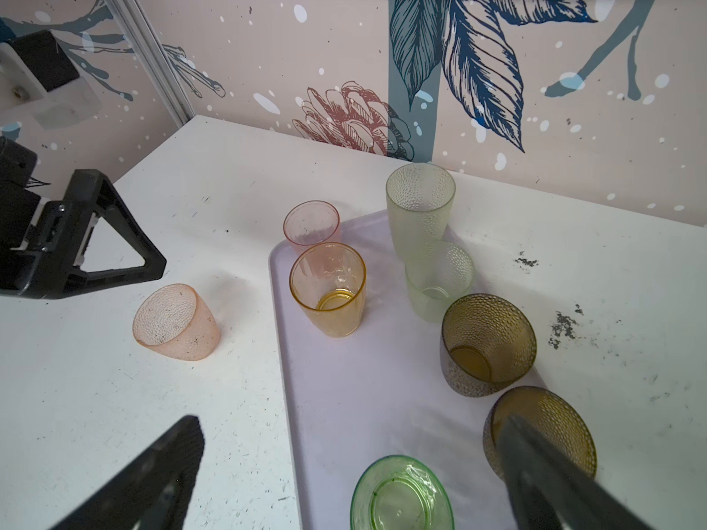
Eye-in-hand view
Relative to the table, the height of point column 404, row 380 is zero centimetres.
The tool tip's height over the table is twenty-six centimetres.
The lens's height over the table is thirty-six centimetres.
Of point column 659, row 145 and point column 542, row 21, point column 659, row 145 is lower.
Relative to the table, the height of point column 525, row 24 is twenty centimetres.
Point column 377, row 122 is five centimetres above the table.
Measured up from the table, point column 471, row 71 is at fourteen centimetres.
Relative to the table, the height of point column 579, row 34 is nineteen centimetres.
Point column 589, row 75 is fifteen centimetres above the table.
